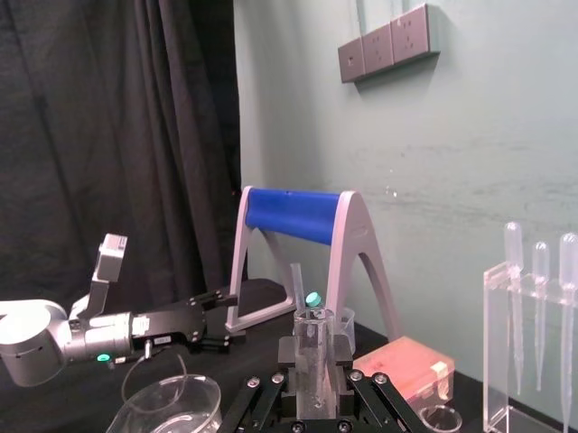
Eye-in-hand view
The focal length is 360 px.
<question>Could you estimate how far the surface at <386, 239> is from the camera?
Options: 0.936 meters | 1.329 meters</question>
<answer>0.936 meters</answer>
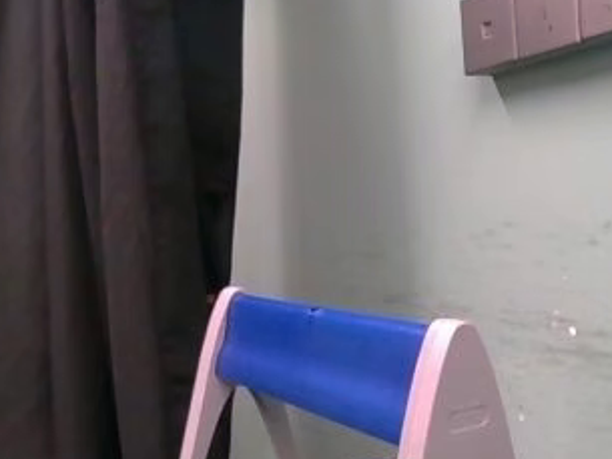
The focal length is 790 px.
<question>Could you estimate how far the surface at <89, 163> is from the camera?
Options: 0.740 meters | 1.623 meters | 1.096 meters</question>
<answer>1.096 meters</answer>
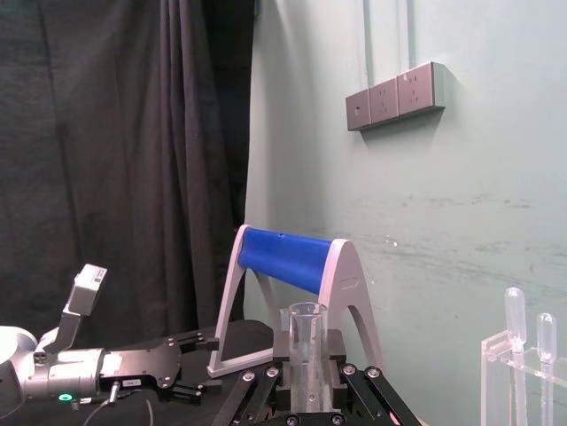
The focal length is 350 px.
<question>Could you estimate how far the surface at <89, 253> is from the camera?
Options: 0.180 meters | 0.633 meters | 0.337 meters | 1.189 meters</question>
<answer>1.189 meters</answer>
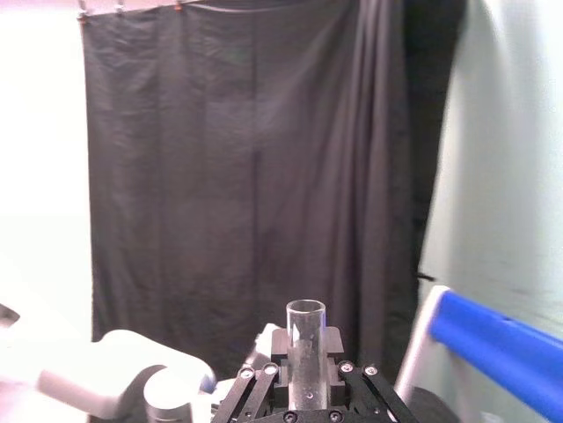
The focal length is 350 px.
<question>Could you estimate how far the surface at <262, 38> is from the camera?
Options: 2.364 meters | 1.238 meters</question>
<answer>1.238 meters</answer>
